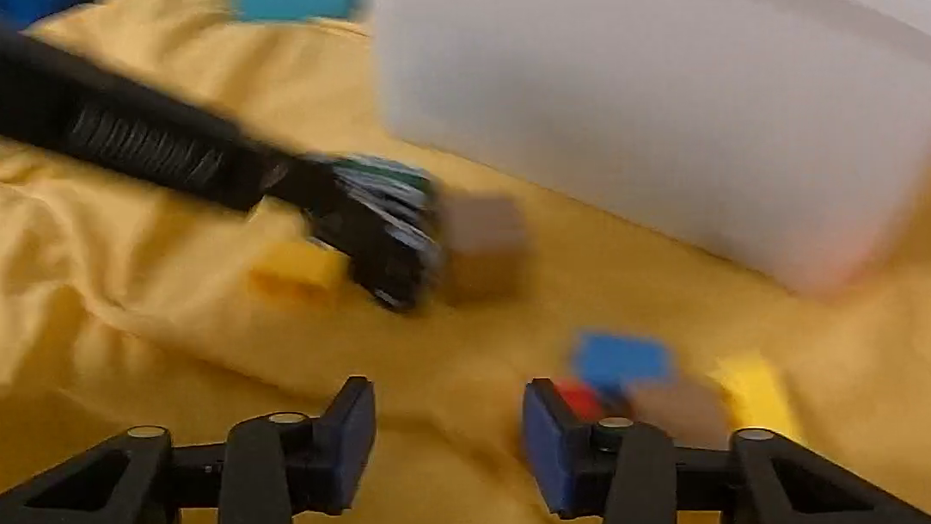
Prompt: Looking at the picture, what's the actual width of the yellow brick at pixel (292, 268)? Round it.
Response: 2 cm.

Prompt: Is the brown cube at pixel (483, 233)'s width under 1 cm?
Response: No.

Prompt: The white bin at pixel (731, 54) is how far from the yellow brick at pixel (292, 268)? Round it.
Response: 17 cm.

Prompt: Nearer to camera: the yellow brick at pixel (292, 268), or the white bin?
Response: The white bin.

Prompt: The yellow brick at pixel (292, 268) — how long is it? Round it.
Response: 3 cm.

